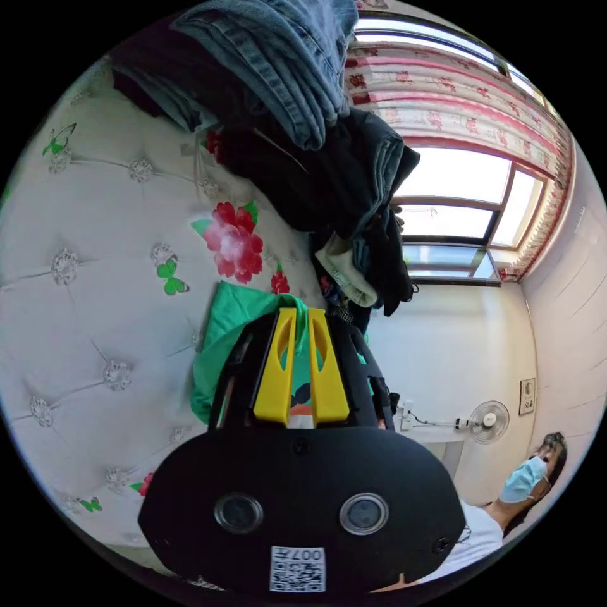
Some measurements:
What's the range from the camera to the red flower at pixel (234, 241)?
Roughly 35.1 cm
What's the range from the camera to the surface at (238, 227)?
Roughly 36.0 cm
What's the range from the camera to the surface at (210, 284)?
Roughly 30.0 cm
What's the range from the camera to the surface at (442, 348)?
Roughly 203.9 cm
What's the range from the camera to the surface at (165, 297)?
Roughly 21.9 cm
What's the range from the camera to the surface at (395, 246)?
Roughly 55.2 cm
